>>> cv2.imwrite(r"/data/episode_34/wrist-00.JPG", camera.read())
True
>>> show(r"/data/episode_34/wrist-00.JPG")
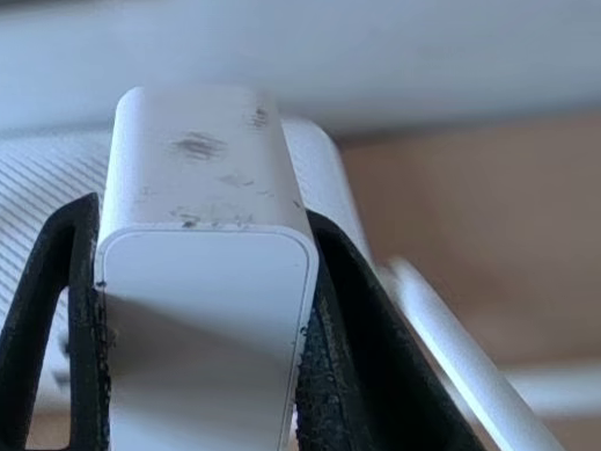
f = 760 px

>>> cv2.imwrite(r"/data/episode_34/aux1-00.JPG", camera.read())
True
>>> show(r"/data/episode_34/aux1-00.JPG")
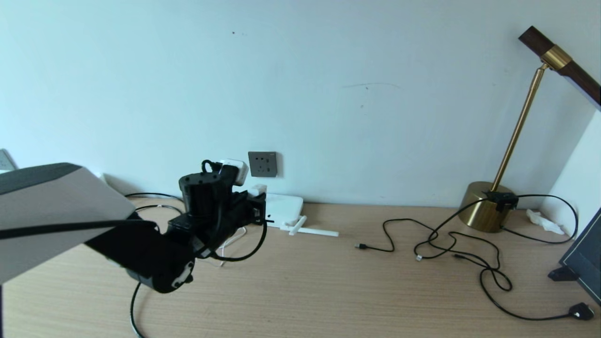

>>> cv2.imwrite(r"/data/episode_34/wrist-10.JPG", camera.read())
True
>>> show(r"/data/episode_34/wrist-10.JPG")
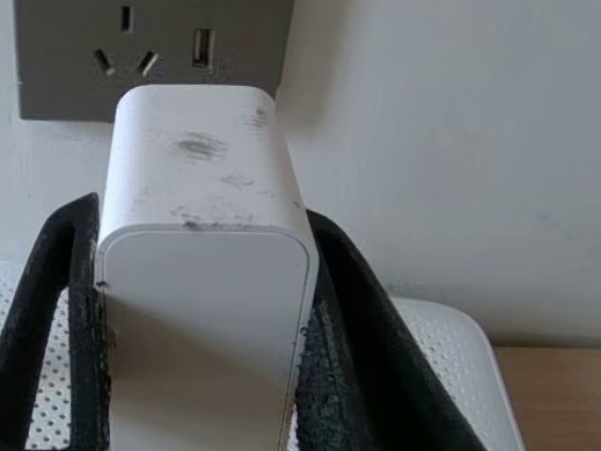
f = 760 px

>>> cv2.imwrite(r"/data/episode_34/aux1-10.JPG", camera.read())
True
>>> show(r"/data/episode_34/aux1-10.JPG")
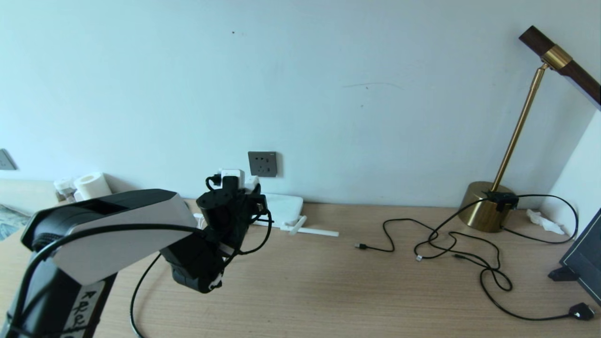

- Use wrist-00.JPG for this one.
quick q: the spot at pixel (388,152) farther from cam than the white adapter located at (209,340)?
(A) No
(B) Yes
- B
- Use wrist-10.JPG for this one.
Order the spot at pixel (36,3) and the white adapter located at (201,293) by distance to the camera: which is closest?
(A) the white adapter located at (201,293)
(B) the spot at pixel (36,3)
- A
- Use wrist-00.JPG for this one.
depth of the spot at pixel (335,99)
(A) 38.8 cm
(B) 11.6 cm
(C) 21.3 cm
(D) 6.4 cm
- A
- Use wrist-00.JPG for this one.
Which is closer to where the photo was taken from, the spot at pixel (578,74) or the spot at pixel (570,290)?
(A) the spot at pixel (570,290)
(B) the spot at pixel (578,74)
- A
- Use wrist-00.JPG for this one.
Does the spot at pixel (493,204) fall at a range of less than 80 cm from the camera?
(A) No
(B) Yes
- B
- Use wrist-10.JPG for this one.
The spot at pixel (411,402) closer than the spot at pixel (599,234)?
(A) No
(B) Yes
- B
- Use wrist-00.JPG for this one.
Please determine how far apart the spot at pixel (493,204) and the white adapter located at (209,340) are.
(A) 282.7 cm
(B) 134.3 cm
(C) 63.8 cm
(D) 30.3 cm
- D
